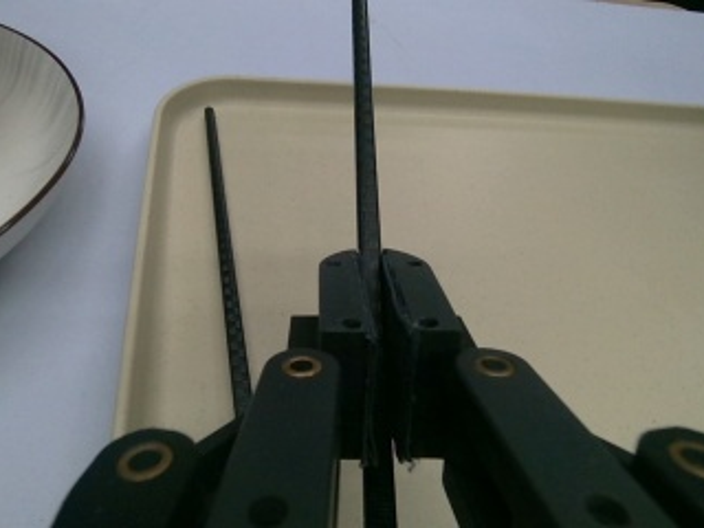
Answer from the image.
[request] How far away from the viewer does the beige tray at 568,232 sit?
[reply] Roughly 20.6 cm from the viewpoint.
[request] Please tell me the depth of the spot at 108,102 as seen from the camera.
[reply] 21.0 cm or so.
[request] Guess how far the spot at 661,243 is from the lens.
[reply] Roughly 21.2 cm from the viewpoint.
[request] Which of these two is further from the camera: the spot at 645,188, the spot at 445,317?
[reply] That would be the spot at 645,188.
